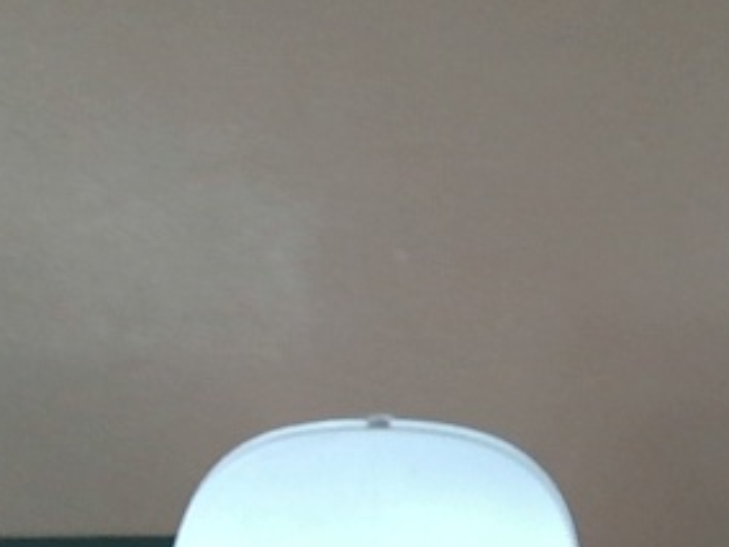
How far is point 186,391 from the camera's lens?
0.348 m

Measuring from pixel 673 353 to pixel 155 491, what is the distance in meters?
0.184

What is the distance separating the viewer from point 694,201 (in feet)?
1.053

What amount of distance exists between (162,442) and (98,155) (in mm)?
101

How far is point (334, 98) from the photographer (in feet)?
1.123

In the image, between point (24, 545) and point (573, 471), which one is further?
point (24, 545)

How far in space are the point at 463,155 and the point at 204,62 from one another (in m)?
0.093

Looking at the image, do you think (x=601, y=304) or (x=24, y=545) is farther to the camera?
(x=24, y=545)

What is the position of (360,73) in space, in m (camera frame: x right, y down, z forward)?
(-0.001, -0.065, 0.341)

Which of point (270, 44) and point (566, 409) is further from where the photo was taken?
point (270, 44)

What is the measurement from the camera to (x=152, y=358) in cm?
35.0

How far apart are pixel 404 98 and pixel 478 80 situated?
0.082 ft

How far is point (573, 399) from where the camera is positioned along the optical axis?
325 millimetres

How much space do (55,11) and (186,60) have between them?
49 mm

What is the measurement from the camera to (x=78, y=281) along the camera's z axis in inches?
14.01

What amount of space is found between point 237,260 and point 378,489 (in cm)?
22.8

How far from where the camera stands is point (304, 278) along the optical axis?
34.2 centimetres

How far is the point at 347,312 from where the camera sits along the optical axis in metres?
0.339

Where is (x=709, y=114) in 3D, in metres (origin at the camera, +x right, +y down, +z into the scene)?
(0.111, -0.051, 0.321)

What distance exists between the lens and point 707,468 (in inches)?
12.47

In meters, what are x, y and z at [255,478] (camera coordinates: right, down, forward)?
(-0.014, 0.026, 0.126)
